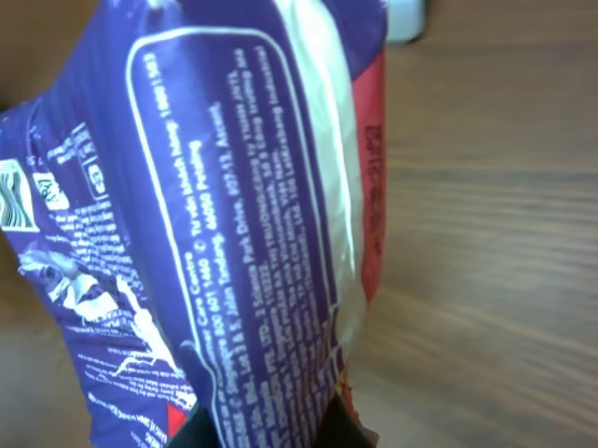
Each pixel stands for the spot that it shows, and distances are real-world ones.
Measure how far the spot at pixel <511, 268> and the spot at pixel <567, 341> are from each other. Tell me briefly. 2.2 in or so.
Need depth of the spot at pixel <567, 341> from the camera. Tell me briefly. Maybe 10.9 in.
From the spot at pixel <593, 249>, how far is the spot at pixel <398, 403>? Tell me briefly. About 6.7 in, straight-line.
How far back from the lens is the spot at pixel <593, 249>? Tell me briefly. That's 11.2 in.
